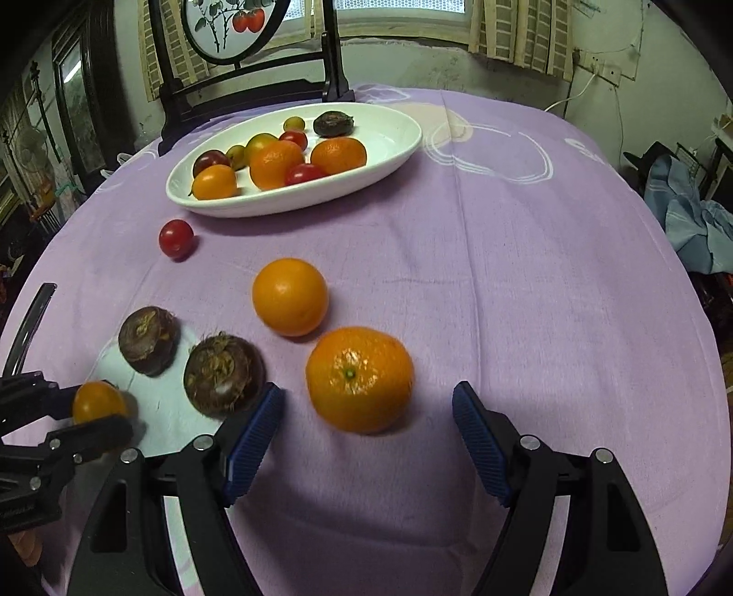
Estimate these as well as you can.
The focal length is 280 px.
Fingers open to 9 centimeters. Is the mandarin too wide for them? no
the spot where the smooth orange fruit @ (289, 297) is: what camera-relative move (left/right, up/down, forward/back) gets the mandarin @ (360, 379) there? 3.1 centimeters to the left, then 3.0 centimeters up, then 2.2 centimeters forward
